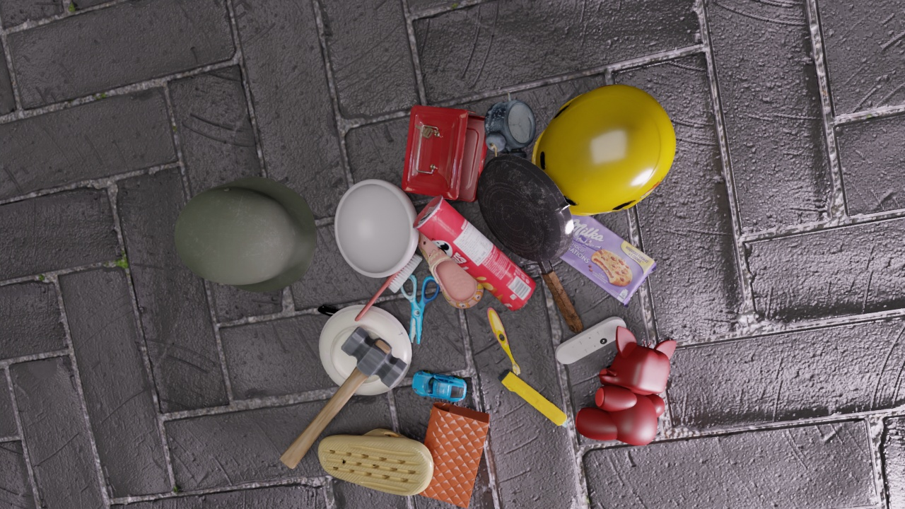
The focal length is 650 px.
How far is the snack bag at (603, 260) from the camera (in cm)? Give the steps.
Edges: (573, 216), (651, 273)
Actual size parallel to the image plane ~ 16.9 cm
Apparent size = sqrt((651 - 573)**2 + (273 - 216)**2) = 97 px
Distance = focal length * actual size / apparent size = 650 * 16.9 / 97 = 113.2 cm
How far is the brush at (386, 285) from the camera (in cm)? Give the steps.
Edges: (355, 317), (422, 257)
Actual size parallel to the image plane ~ 16.6 cm
Apparent size = sqrt((422 - 355)**2 + (317 - 257)**2) = 90 px
Distance = focal length * actual size / apparent size = 650 * 16.6 / 90 = 119.9 cm
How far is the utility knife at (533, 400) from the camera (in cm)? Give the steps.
Edges: (501, 373), (565, 423)
Actual size parallel to the image plane ~ 14.9 cm
Apparent size = sqrt((565 - 501)**2 + (423 - 373)**2) = 81 px
Distance = focal length * actual size / apparent size = 650 * 14.9 / 81 = 119.6 cm
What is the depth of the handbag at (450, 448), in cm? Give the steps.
Edges: (462, 407), (439, 500)
Actual size parallel to the image plane ~ 18.0 cm
Apparent size = sqrt((462 - 439)**2 + (500 - 407)**2) = 96 px
Distance = focal length * actual size / apparent size = 650 * 18.0 / 96 = 121.9 cm
